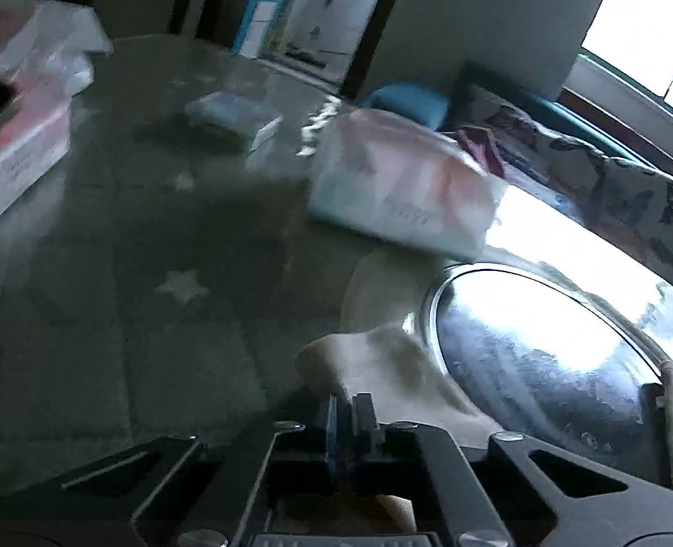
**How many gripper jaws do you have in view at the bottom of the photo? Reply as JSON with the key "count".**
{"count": 2}

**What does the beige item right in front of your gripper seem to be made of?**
Soft cloth or fabric

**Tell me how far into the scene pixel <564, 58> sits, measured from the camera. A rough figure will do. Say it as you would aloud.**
one hundred sixty-nine centimetres

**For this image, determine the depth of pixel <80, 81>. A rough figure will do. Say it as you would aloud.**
thirty-three centimetres

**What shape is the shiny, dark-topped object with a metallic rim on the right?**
It is round.

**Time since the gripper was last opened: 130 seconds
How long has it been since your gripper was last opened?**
130 seconds

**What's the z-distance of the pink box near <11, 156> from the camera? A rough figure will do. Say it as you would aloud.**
twenty centimetres

